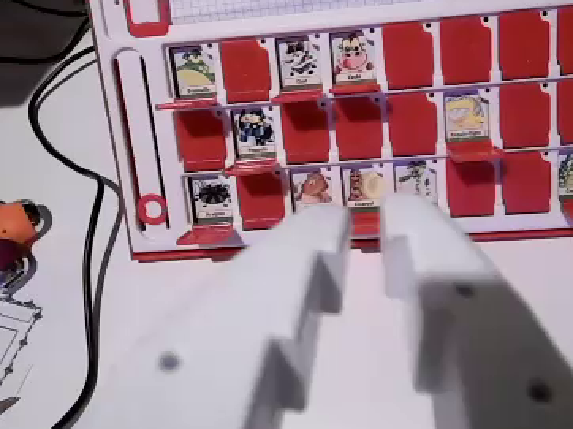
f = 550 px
Would a 2 inches slot accommodate the red board at <406, 40> widthwise? (yes/no)

yes

Estimate depth: the red board at <406, 40>. Round it.

12 inches

